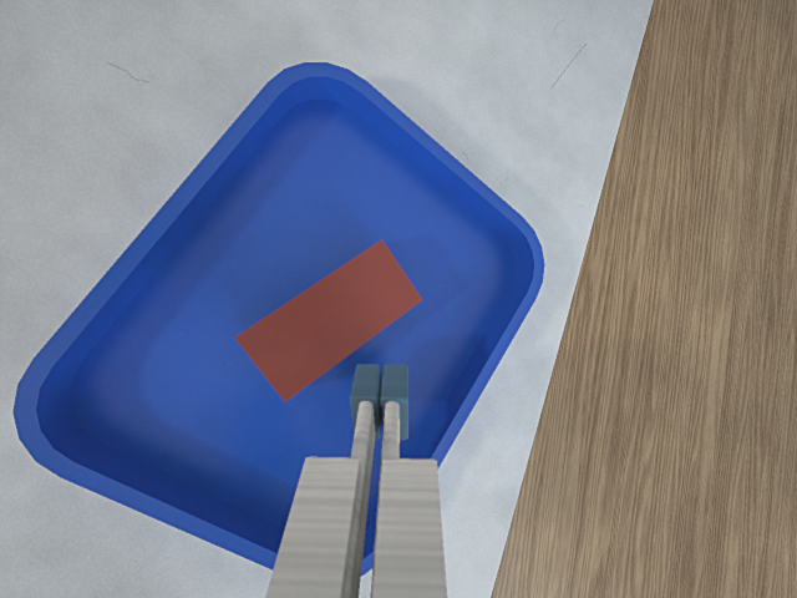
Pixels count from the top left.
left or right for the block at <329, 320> Left.
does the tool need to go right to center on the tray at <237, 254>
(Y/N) N.
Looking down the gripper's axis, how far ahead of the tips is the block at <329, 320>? 0.3 inches.
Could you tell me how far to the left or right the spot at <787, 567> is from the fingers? Right 11.1 inches.
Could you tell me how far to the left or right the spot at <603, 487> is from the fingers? Right 4.9 inches.
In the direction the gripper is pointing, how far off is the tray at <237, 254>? 1.0 inches.
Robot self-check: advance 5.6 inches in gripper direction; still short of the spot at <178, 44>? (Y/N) N.
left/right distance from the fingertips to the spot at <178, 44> Left 3.3 inches.
